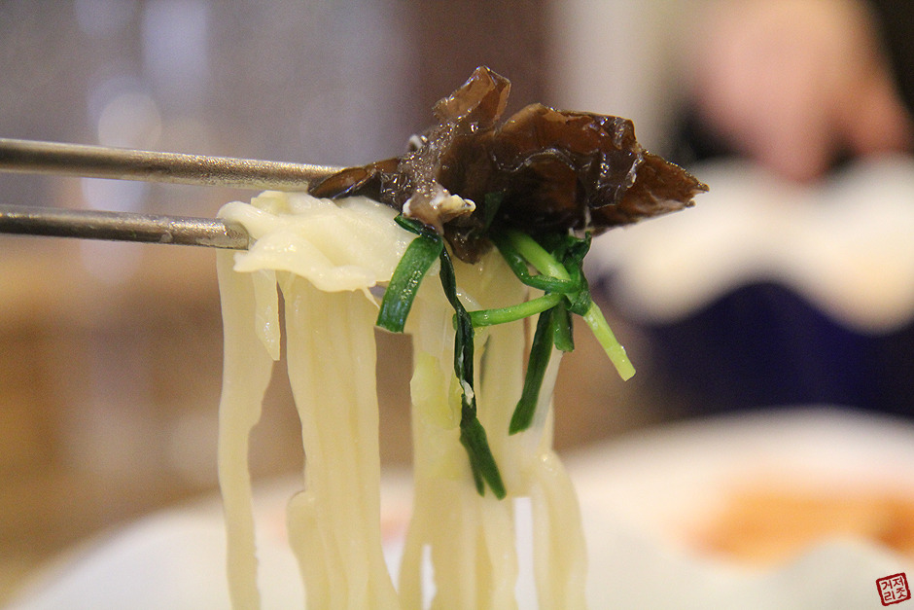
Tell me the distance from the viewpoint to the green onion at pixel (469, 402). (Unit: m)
About 0.109 m

